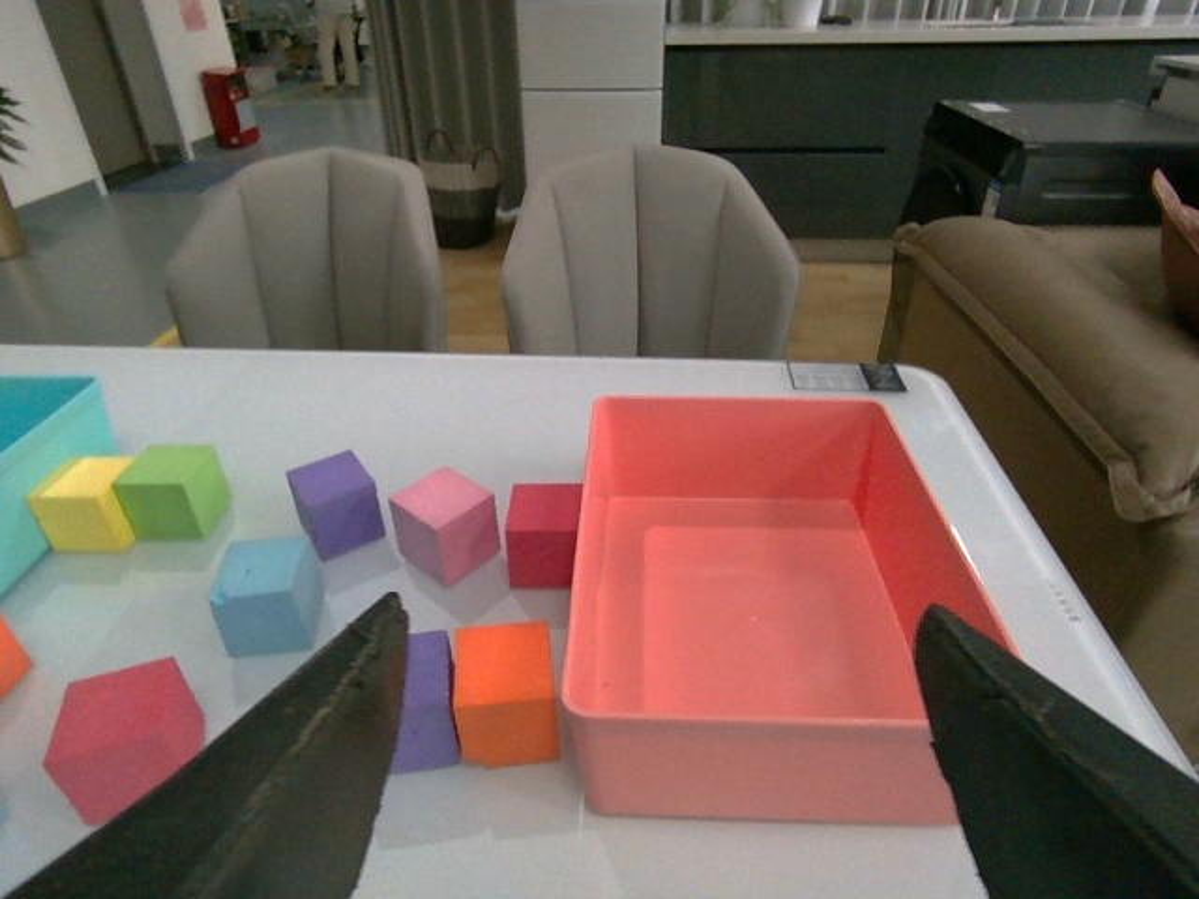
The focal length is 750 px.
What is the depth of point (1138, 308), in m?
1.18
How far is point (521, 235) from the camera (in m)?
1.07
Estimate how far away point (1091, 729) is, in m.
0.07
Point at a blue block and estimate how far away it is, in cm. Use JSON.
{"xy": [268, 590], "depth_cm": 50.6}
